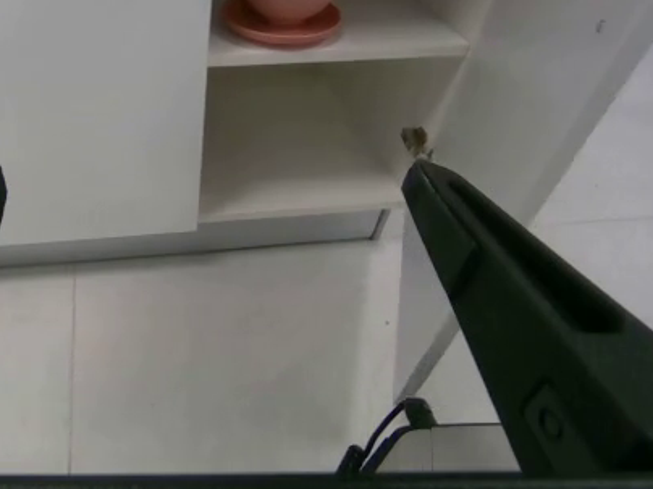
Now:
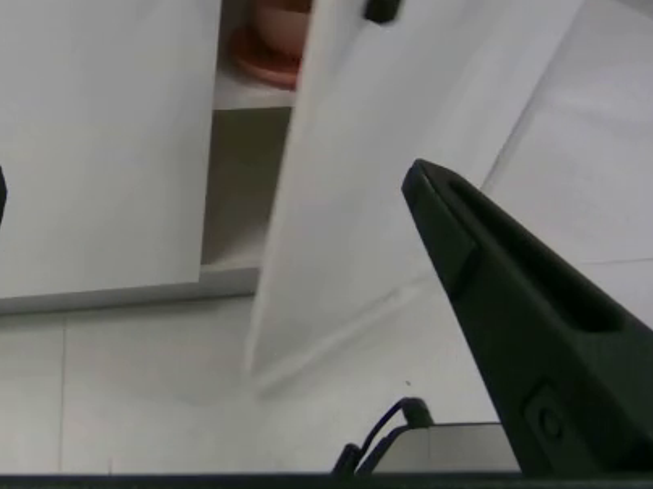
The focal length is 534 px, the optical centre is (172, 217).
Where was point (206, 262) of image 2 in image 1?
[204, 213]
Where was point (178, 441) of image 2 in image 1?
[178, 371]
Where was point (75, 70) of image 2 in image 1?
[87, 27]
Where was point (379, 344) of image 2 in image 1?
[362, 292]
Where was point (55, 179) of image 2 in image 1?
[69, 129]
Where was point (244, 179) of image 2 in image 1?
[239, 144]
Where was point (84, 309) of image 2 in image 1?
[93, 261]
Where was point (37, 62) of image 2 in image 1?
[55, 19]
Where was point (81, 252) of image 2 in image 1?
[91, 200]
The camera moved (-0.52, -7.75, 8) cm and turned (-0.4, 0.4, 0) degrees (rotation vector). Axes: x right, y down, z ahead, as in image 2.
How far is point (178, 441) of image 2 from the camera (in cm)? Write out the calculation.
Match in image 1: (178, 371)
Lens distortion: small
With the camera's turn undone = (178, 371) rotated by (0.4, -0.4, 0) degrees = (174, 367)
Shift in y = 367 - 441 = -74 px
Pixels from centre = 367 - 217 = 150 px
Depth = (focal length * move down - pixels from centre * move ahead) / shift = (534 * (-7.75) - 150 * 8) / (-74) = (-4138.5 - 1200) / (-74) = -5338.5 / (-74) = 72.1 cm
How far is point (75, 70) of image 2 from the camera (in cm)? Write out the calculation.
Match in image 1: (87, 27)
Lens distortion: small
With the camera's turn undone = (87, 27) rotated by (0.4, -0.4, 0) degrees = (83, 23)
Shift in y = 23 - 70 = -47 px
Pixels from centre = 23 - 217 = -194 px
Depth = (focal length * move down - pixels from centre * move ahead) / shift = (534 * (-7.75) - (-194) * 8) / (-47) = (-4138.5 - (-1552)) / (-47) = -2586.5 / (-47) = 55.0 cm
